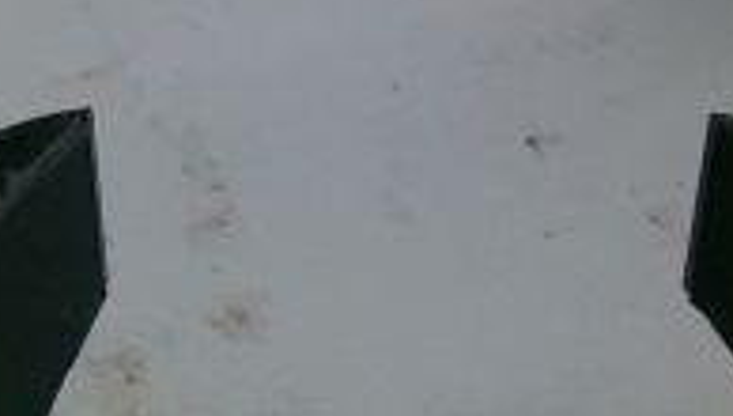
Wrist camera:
Taking depth into account, what's the distance between the spot at (666, 172) and the spot at (145, 274) (cm)? Number only.
Answer: 18.2
What's the z-distance of the spot at (666, 172) from the camera (cm)? Number only.
Answer: 29.5
Identify whichever of the spot at (704, 104) and the spot at (224, 228) lies farther from the camera.
Answer: spot at (704, 104)
